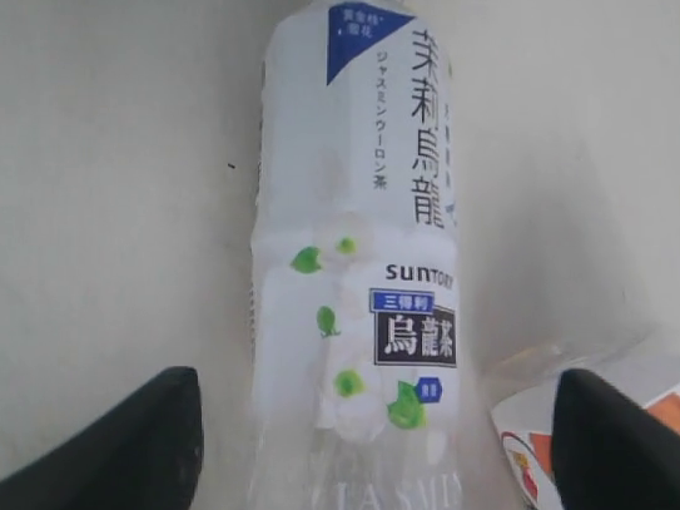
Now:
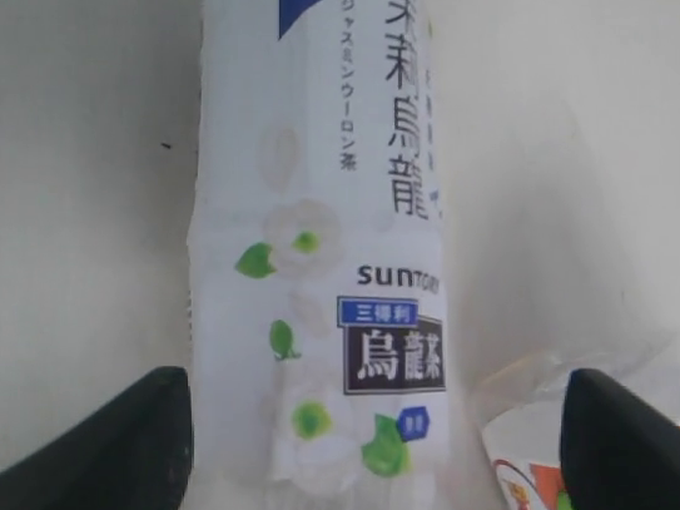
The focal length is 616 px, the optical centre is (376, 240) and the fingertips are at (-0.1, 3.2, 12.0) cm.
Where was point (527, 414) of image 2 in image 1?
[530, 393]
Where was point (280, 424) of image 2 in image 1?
[324, 385]
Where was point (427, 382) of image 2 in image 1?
[440, 359]
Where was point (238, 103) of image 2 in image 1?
[294, 136]
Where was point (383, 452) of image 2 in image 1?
[404, 410]
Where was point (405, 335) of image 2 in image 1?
[422, 320]
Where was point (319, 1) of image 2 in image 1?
[359, 55]
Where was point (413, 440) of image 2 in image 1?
[428, 403]
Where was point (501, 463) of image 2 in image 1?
[507, 434]
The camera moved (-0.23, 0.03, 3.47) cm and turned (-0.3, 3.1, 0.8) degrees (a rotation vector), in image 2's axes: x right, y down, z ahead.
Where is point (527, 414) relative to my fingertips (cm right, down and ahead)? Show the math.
Match in image 1: (530, 393)
Lens distortion: small
Corrected for the turn = (530, 393) rotated by (0.3, -3.1, -0.8) degrees = (497, 386)
Shift in x = 497 - 527 = -30 px
Pixels from centre = 497 - 376 = 121 px
Depth = (focal length · move right - pixels from centre · move ahead) / shift = (616 · (-0.23) - 121 · 3.47) / (-30) = (-141.68 - 419.87) / (-30) = -561.55 / (-30) = 18.7 cm
Right of the camera = (x - centre x) · depth / focal length = (527 - 376) · 18.7 / 616 = 4.6 cm
Down from the camera = (y - centre y) · depth / focal length = (414 - 240) · 18.7 / 616 = 5.3 cm
From the fingertips = (right, down, depth) - fingertips = (4.6, 5.3, 18.7) - (-0.1, 3.2, 12.0) = (4.7, 2.1, 6.7) cm
Between the fingers? no
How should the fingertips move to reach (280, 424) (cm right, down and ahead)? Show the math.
Match in image 1: (324, 385)
Lens distortion: small
Corrected for the turn = (324, 385) rotated by (0.3, -3.1, -0.8) degrees = (292, 383)
Shift in y = 383 - 424 = -41 px
Pixels from centre = 383 - 240 = 143 px
Depth = (focal length · move down - pixels from centre · move ahead) / shift = (616 · 0.03 - 143 · 3.47) / (-41) = (18.48 - 496.21) / (-41) = -477.73 / (-41) = 11.7 cm
Right of the camera = (x - centre x) · depth / focal length = (280 - 376) · 11.7 / 616 = -1.8 cm
Down from the camera = (y - centre y) · depth / focal length = (424 - 240) · 11.7 / 616 = 3.5 cm
From the fingertips = (right, down, depth) - fingertips = (-1.8, 3.5, 11.7) - (-0.1, 3.2, 12.0) = (-1.7, 0.3, -0.3) cm
Between the fingers? yes
